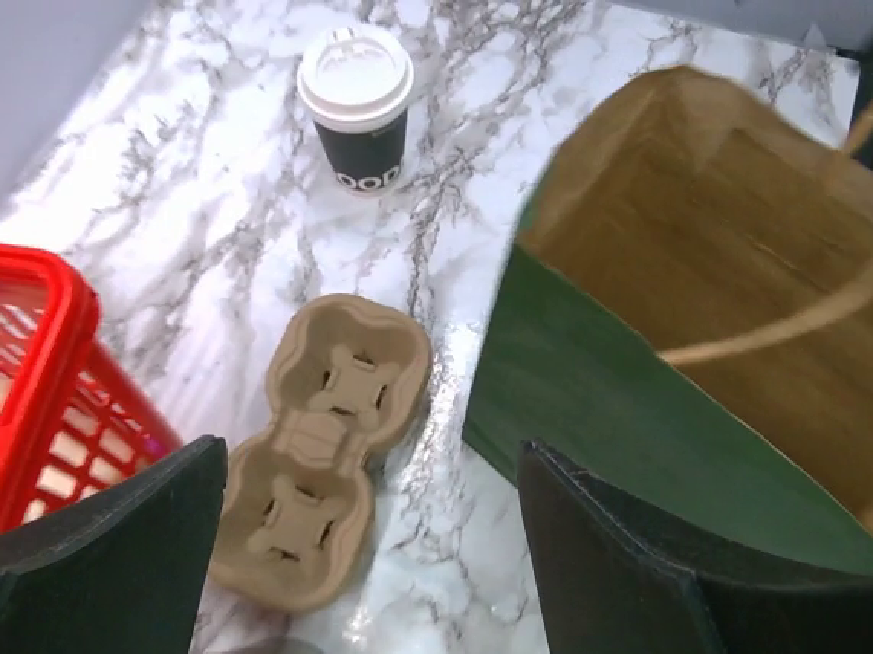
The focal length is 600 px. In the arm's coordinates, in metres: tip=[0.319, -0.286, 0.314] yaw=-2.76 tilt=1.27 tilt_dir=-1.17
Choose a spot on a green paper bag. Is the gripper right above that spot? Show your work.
Green paper bag: at (682, 222)
Spot straight below the gripper: (404, 562)
Offset right in the image ~ 0.136 m
Offset up in the image ~ 0.133 m
Image right, in the arm's axes = (cos(yaw), sin(yaw)) = (cos(-2.76), sin(-2.76)) = (-0.928, -0.372)
Image up, in the arm's axes = (-sin(yaw), cos(yaw)) = (0.372, -0.928)
Move = offset right * image right + offset up * image up = 0.136 * (-0.928, -0.372) + 0.133 * (0.372, -0.928) = (-0.077, -0.174) m
Target = tip + move = (0.319, -0.286) + (-0.077, -0.174) = (0.242, -0.460) m
Length of the move = sqrt((-0.077)**2 + (-0.174)**2) = 0.190 m
Lined up (within 0.02 m)? 0.190 >= 0.02, so no
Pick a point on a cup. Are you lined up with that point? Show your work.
Cup: at (355, 77)
Spot straight below the gripper: (404, 562)
Offset right in the image ~ -0.031 m
Offset up in the image ~ 0.324 m
Image right, in the arm's axes = (cos(yaw), sin(yaw)) = (cos(-2.76), sin(-2.76)) = (-0.928, -0.372)
Image up, in the arm's axes = (-sin(yaw), cos(yaw)) = (0.372, -0.928)
Move = offset right * image right + offset up * image up = -0.031 * (-0.928, -0.372) + 0.324 * (0.372, -0.928) = (0.149, -0.289) m
Target = tip + move = (0.319, -0.286) + (0.149, -0.289) = (0.468, -0.575) m
Length of the move = sqrt(0.149**2 + (-0.289)**2) = 0.325 m
Lined up (within 0.02 m)? 0.325 >= 0.02, so no
